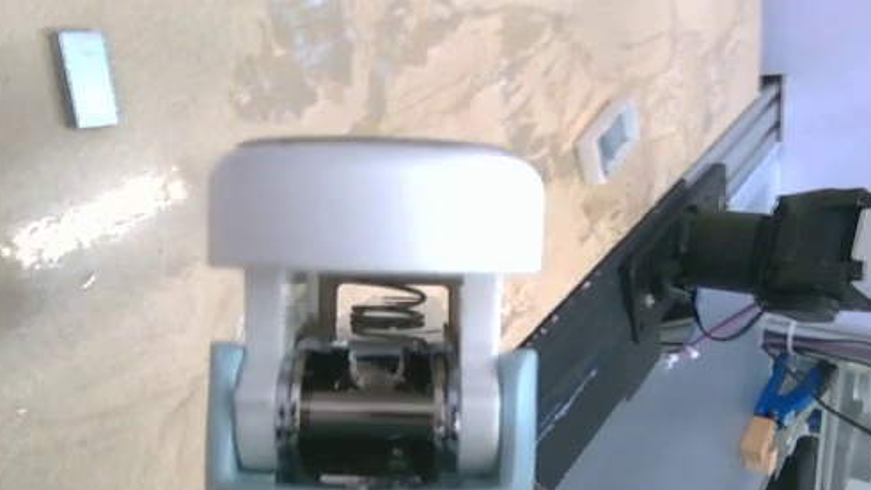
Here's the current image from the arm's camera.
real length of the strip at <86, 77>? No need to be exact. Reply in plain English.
It comes to about 3 centimeters.
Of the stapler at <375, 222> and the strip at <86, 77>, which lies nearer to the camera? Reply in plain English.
The stapler.
